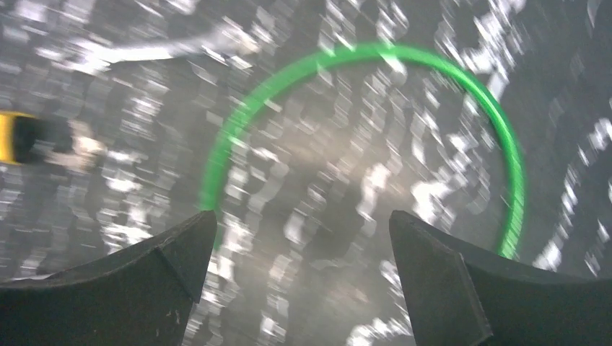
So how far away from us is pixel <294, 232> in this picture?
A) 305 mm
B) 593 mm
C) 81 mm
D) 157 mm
A

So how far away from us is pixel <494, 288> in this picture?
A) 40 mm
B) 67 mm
B

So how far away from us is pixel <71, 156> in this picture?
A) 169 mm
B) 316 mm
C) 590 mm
B

